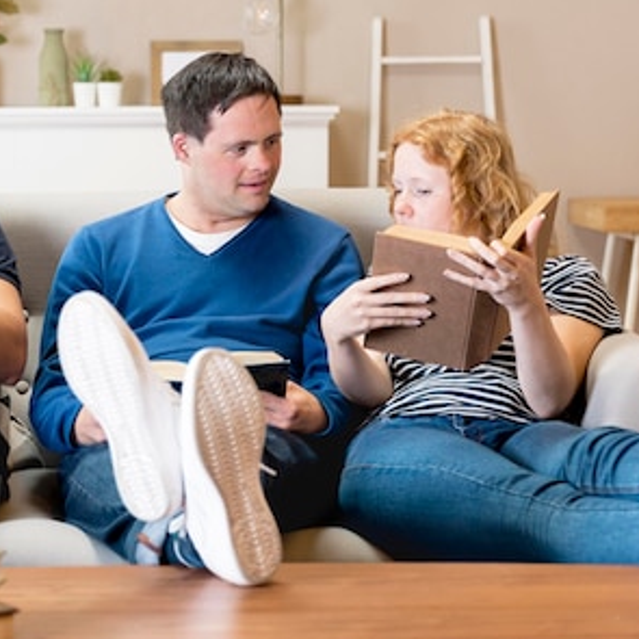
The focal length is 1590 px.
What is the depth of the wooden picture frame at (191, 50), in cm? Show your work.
Endpoints: (149, 50), (243, 50)
True size ≈ 27.2 cm
Size in pixels = 243 − 149 = 94 px
Depth = focal length × true size ÷ size in pixels = 1590 × 27.2 ÷ 94 = 460.1 cm
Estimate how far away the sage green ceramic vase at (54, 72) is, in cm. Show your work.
Endpoints: (55, 28), (54, 107)
True size ≈ 22.5 cm
Size in pixels = √((55 − 54)² + (107 − 28)²) = 79 px
Depth = focal length × true size ÷ size in pixels = 1590 × 22.5 ÷ 79 = 452.8 cm
